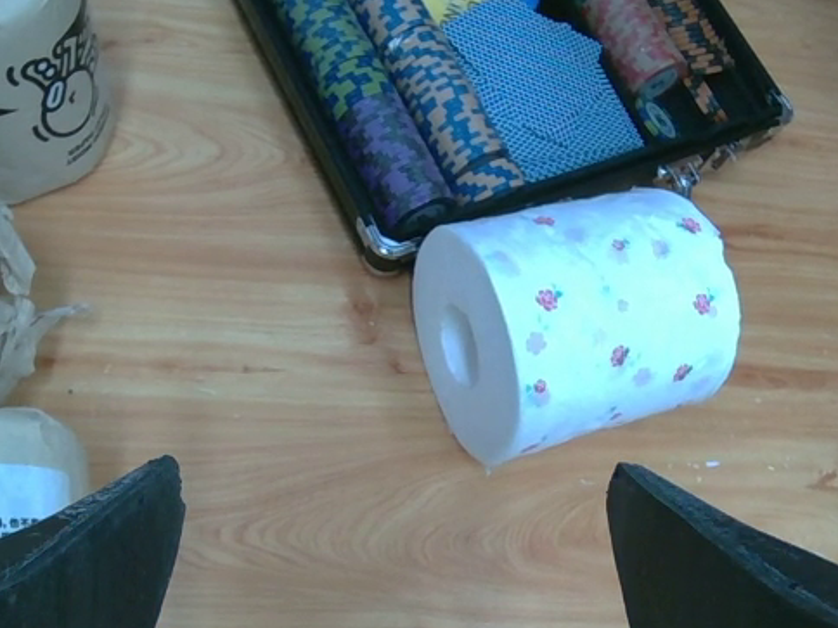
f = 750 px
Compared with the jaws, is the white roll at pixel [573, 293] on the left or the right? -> Right.
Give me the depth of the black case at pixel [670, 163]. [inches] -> Close to 17.0 inches.
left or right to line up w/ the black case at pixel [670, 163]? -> It's right for the black case at pixel [670, 163].
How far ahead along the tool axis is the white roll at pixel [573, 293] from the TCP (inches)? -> Looks like 5.7 inches.
